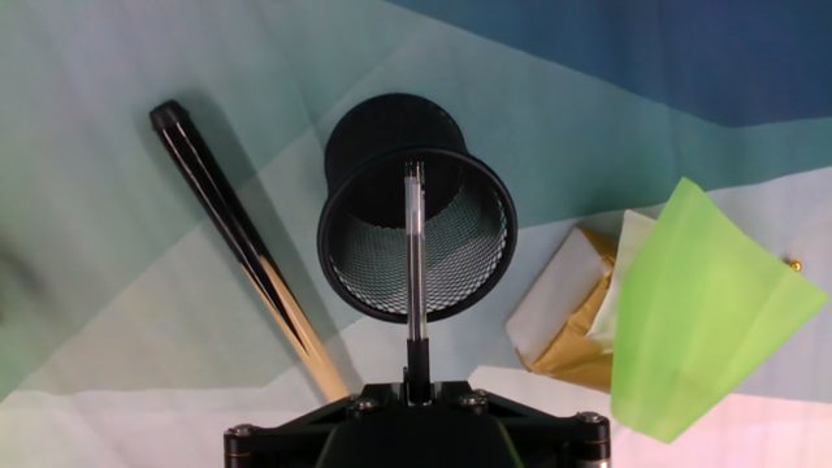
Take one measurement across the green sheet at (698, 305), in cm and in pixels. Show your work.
Actual size ≈ 13.7 cm
Edges: (612, 408), (753, 241)
Size in pixels = √((753 − 612)² + (408 − 241)²) = 219 px
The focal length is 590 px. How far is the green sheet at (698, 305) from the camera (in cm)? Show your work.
Depth = focal length × actual size / size in pixels = 590 × 13.7 / 219 = 36.9 cm
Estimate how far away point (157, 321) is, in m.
0.371
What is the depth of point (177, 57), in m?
0.297
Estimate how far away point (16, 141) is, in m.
0.304
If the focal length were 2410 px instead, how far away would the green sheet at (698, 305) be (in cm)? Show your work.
Depth = focal length × actual size / size in pixels = 2410 × 13.7 / 219 = 150.8 cm
